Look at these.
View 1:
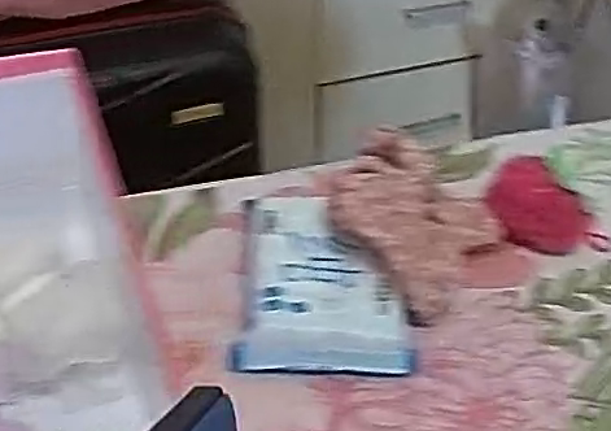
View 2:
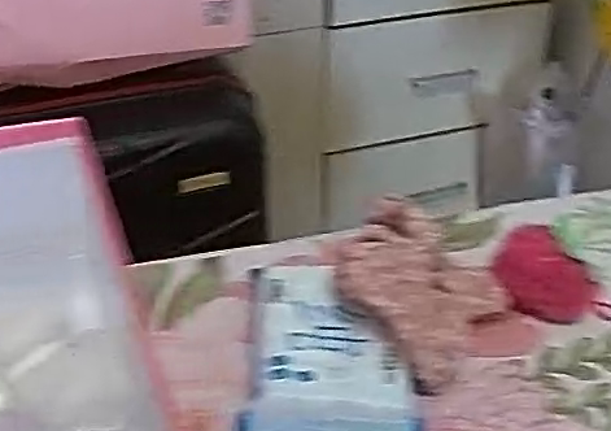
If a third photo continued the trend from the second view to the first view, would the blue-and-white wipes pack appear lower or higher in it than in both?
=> higher
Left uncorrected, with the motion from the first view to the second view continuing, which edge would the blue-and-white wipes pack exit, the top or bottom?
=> bottom
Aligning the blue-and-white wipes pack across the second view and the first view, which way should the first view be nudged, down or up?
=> down
